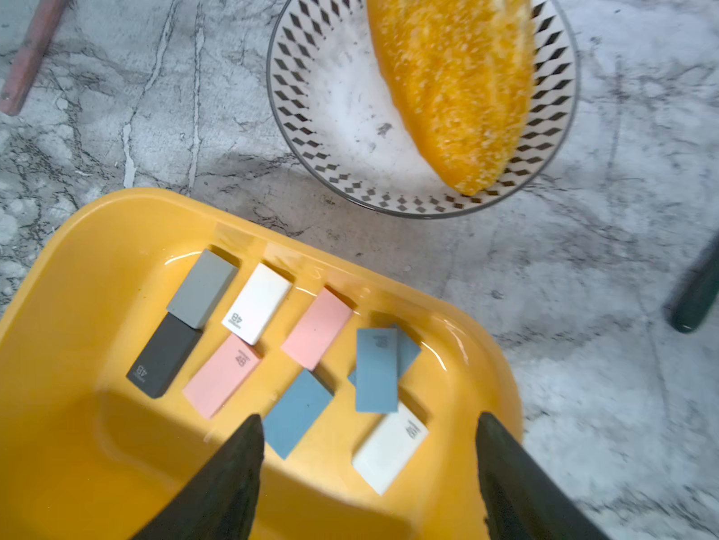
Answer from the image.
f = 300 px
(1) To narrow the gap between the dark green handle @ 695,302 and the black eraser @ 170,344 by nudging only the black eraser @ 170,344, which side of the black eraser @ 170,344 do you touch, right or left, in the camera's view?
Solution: left
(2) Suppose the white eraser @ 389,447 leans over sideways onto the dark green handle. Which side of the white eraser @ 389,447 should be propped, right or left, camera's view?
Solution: right
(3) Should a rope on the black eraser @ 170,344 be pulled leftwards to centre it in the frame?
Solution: no
